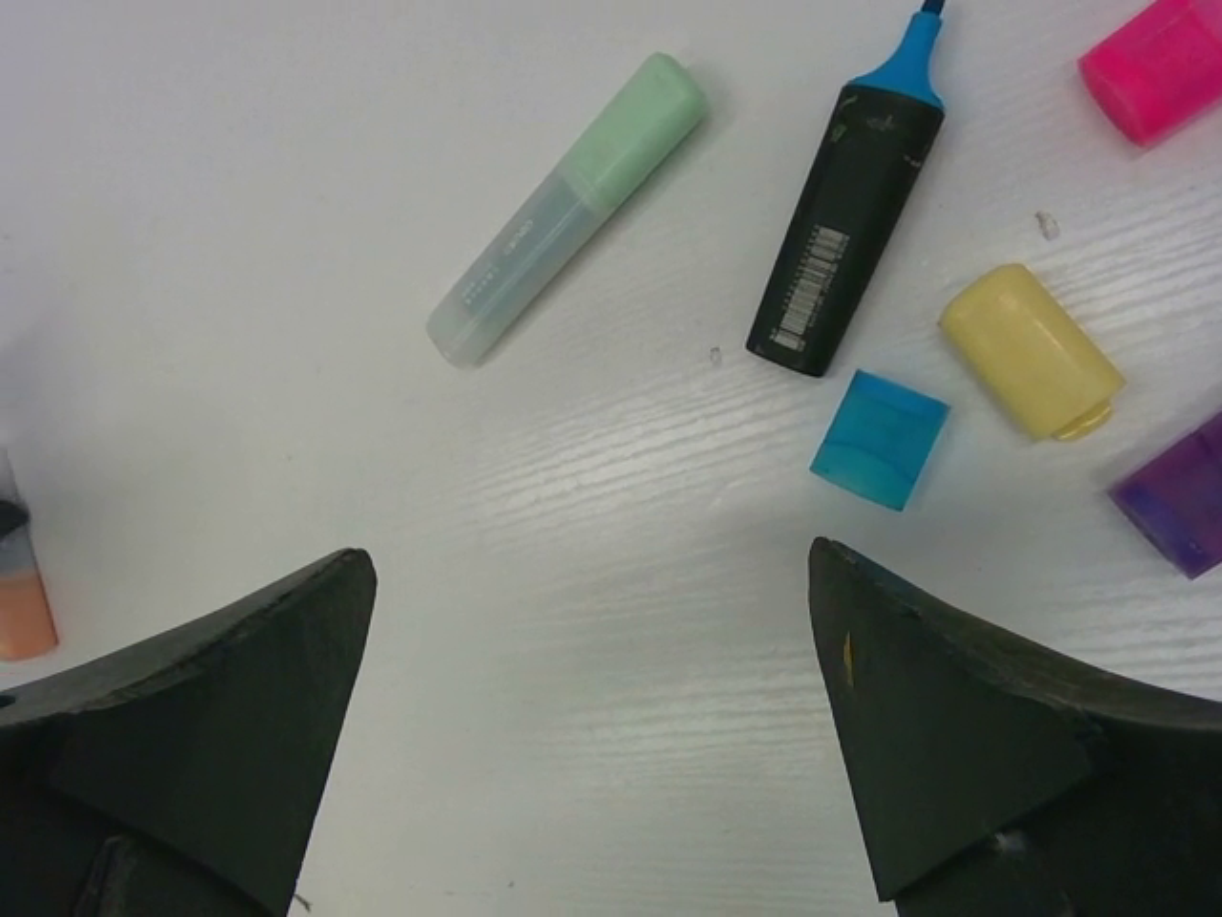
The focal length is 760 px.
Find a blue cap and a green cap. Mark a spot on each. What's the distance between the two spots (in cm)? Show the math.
Blue cap: pixel (884, 430), depth ≈ 19.4 cm
Green cap: pixel (659, 106), depth ≈ 21.3 cm
Offset across the image ≈ 10.9 cm
Depth offset = 21.3 - 19.4 = 1.9 cm
Distance = √(offset across the image² + depth offset²) = √(10.9² + 1.9²) = 11.1 cm
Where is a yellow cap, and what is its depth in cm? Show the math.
Position in the image: (1045, 371)
Edges: (971, 287), (1096, 429)
Span in pixels = √((1096 - 971)² + (429 - 287)²) = 189 px
Actual span ≈ 4.5 cm
Depth = focal length · actual span / span in pixels = 760 · 4.5 / 189 = 18.1 cm
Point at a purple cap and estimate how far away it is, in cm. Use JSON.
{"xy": [1173, 497], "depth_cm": 16.6}
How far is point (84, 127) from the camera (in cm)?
36.0
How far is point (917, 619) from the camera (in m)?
0.10
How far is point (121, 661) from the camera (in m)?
0.09
